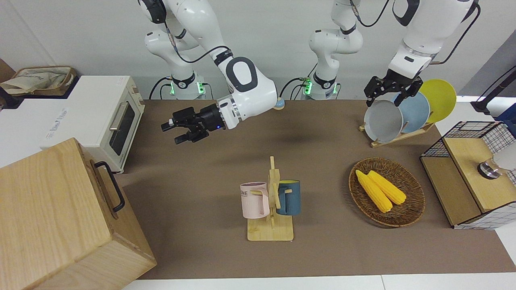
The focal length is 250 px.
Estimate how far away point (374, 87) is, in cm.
70.9
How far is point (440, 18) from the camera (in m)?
0.522
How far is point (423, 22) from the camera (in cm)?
54.7
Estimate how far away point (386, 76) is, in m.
0.696
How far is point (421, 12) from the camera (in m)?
0.551
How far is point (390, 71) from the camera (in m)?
0.679
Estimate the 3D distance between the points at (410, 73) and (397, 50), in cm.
7.7
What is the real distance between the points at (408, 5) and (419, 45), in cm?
9.9
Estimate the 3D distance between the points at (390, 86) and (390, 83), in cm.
1.0
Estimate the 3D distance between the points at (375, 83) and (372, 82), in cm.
1.5
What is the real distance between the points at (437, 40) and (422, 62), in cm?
5.3
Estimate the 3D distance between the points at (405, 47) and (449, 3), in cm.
12.0
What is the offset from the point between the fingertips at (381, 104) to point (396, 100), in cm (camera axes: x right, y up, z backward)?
4.3, 1.1, 0.4
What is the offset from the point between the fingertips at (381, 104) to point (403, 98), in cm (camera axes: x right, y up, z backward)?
5.1, 1.3, 3.1
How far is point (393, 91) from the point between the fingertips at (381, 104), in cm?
6.6
